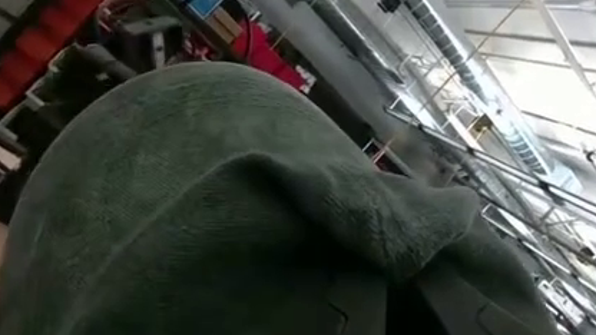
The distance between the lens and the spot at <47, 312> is 95 mm.
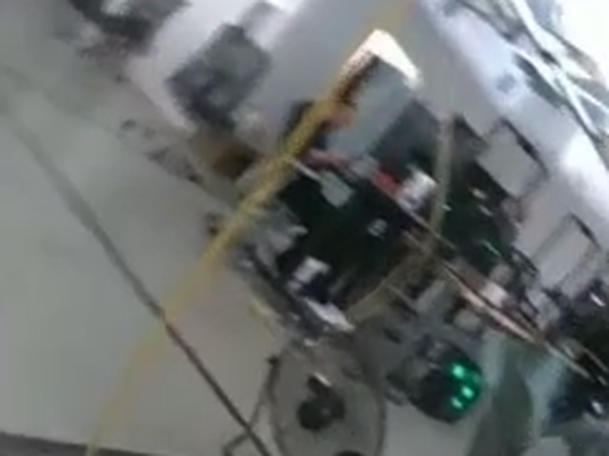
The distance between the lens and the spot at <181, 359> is 3379 mm.
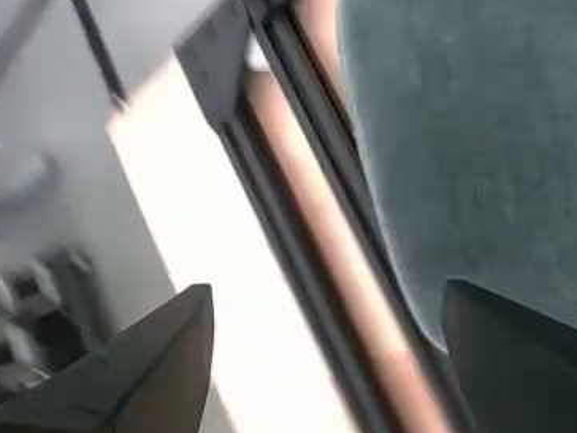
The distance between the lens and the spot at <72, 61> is 1734 mm.
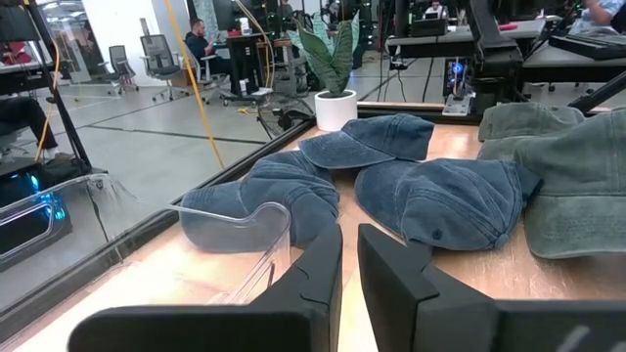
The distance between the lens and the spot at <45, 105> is 2519 mm.
